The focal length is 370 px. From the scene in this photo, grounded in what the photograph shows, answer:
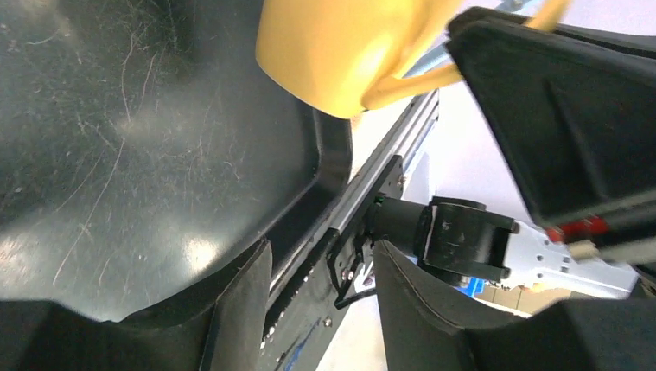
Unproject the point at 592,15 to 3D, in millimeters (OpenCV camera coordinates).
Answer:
(346, -223, 487)

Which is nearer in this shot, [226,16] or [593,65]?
[593,65]

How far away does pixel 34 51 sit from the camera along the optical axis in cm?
13.4

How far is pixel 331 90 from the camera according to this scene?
151 mm

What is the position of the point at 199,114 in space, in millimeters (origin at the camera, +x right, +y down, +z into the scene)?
(-70, -39, 204)

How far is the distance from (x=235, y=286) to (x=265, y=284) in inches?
1.63

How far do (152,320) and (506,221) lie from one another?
1.197 ft

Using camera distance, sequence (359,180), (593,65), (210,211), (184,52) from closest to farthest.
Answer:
(593,65) → (184,52) → (210,211) → (359,180)

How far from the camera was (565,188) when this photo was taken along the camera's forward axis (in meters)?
0.140

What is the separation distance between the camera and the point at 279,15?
0.146m

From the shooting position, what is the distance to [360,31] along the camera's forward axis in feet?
0.455

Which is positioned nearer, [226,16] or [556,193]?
[556,193]

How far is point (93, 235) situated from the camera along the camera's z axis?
163mm

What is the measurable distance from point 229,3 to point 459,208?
0.281m

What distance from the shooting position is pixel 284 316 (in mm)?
321

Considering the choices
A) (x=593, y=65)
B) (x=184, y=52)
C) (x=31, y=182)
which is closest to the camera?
(x=593, y=65)

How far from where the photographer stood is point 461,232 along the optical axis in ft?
1.210

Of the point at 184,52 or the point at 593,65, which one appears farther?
the point at 184,52

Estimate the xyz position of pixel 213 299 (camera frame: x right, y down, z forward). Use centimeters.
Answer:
(-2.6, 2.6, 8.4)

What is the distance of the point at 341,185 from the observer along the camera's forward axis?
32.6 centimetres

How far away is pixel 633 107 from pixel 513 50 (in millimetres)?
42

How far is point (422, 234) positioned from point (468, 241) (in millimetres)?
50

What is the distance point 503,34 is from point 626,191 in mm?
69
